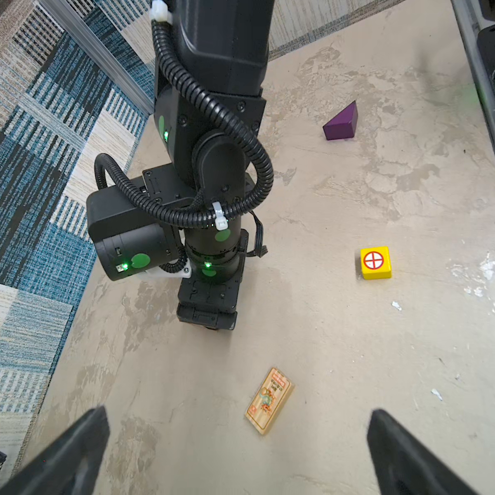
Is the colour-printed plank at (268, 400) within a radius of 20 in around the gripper fingertips? (Y/N) Answer: Y
